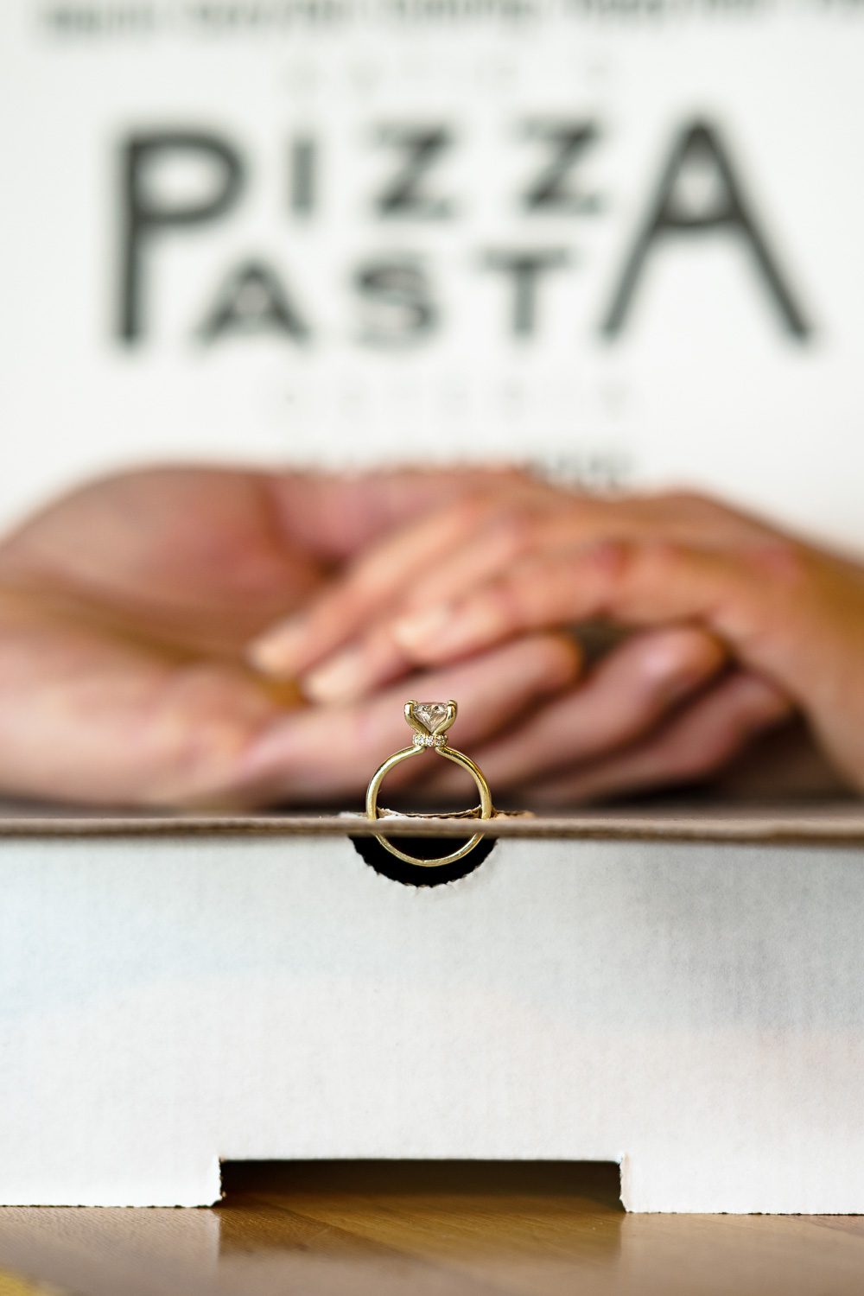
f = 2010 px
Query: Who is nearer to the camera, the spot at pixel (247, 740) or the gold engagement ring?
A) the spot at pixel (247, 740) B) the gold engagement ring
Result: B
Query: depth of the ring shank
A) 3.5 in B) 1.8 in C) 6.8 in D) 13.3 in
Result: D
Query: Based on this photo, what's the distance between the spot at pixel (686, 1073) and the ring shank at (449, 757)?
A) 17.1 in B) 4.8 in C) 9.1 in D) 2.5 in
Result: D
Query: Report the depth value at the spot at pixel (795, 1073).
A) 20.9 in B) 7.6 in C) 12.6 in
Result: C
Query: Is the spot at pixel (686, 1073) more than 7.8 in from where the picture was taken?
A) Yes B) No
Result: A
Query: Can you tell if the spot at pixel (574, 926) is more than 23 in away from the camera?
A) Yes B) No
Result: B
